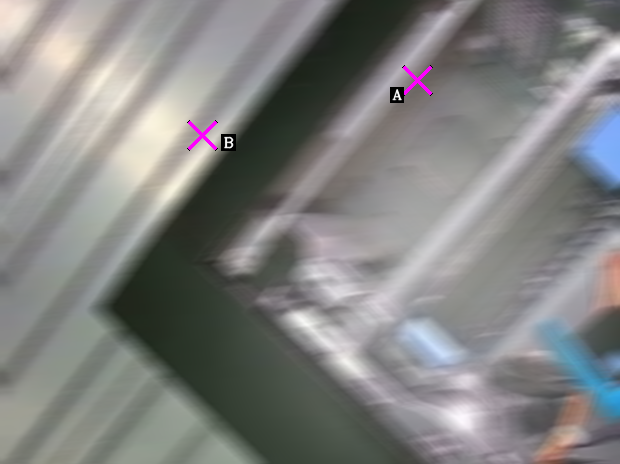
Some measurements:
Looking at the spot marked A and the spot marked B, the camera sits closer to the spot marked A.
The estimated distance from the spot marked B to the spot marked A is 137 mm.
